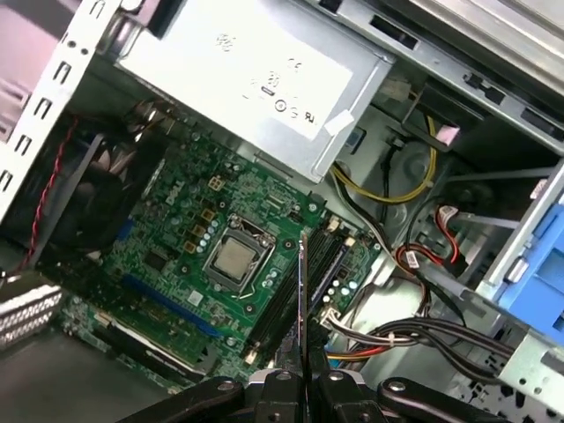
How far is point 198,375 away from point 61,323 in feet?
0.578

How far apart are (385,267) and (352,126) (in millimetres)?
194

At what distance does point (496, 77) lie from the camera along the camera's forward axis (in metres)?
0.176

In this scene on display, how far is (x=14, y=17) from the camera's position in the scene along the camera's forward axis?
0.341m

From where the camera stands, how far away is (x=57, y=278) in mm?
285

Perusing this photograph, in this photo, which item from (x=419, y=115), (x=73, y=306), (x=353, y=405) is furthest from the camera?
(x=73, y=306)

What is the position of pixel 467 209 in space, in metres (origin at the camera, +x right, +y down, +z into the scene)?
(0.143, -0.005, 0.266)

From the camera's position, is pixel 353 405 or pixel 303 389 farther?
pixel 303 389

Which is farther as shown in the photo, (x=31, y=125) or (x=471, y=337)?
(x=471, y=337)

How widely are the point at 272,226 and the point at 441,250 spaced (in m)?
0.167

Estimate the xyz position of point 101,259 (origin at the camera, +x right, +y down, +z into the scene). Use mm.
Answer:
(-179, 43, 348)

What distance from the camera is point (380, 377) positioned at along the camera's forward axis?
367mm

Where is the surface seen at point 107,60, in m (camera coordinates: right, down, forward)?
(-0.098, -0.088, 0.196)

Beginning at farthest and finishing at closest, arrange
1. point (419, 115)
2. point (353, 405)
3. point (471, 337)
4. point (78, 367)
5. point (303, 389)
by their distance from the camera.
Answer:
1. point (78, 367)
2. point (471, 337)
3. point (419, 115)
4. point (303, 389)
5. point (353, 405)

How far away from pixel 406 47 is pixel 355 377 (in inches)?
6.28

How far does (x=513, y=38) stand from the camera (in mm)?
169

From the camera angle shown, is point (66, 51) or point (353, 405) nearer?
point (353, 405)

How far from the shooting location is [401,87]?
0.246m

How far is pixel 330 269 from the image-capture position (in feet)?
1.084

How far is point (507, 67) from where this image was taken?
0.171 m

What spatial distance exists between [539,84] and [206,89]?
172 mm

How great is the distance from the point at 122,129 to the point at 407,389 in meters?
0.238

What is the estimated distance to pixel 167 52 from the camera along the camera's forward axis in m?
0.193
